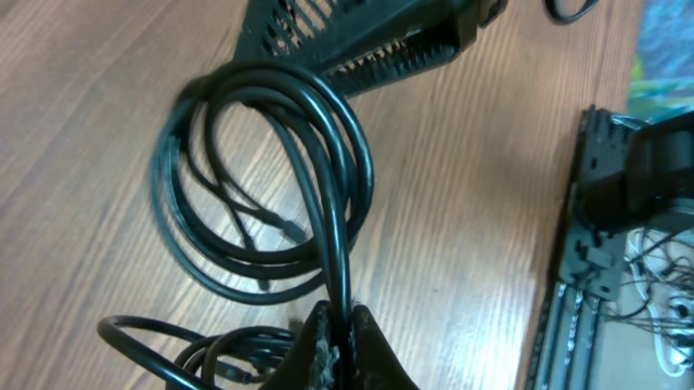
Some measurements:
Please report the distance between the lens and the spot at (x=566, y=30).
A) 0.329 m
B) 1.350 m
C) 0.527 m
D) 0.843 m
C) 0.527 m

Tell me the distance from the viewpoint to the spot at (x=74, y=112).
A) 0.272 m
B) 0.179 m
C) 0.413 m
C) 0.413 m

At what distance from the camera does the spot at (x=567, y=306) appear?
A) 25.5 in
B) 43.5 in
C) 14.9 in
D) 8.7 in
C) 14.9 in

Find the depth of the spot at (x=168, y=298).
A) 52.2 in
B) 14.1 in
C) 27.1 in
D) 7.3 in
B) 14.1 in

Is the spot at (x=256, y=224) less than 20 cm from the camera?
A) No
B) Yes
A) No

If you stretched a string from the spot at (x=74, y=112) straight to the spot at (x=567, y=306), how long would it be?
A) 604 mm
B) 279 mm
A) 604 mm

